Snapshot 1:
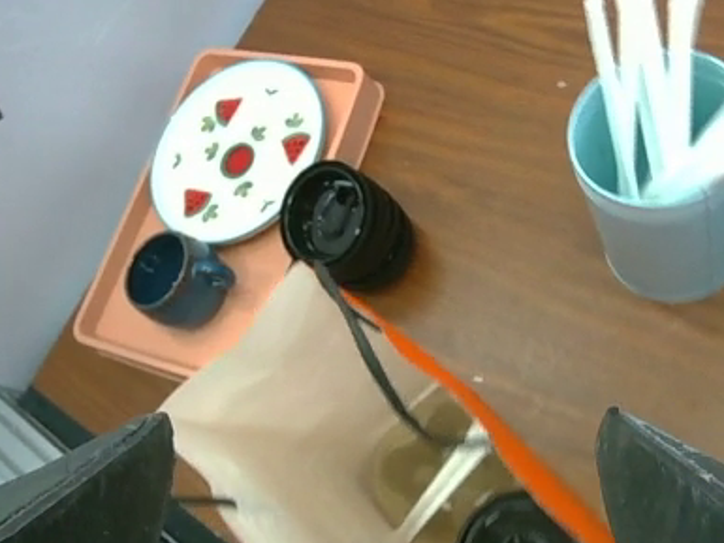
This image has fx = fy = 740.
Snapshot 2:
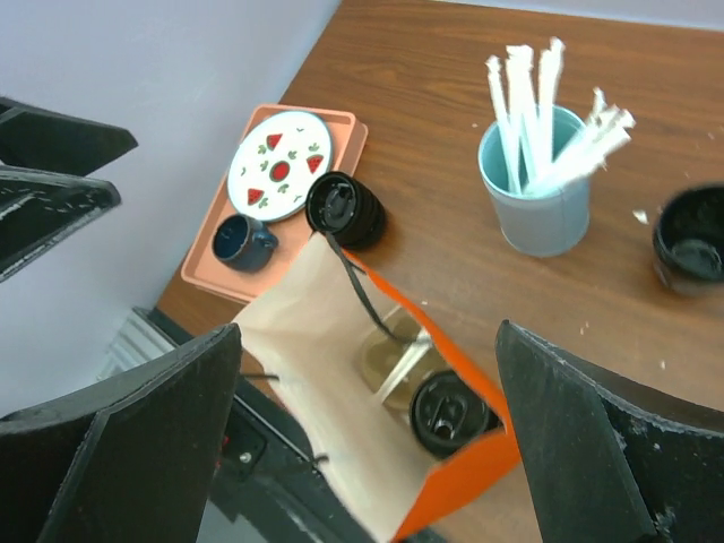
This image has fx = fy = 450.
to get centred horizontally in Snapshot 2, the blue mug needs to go right.
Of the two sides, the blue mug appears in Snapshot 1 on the left.
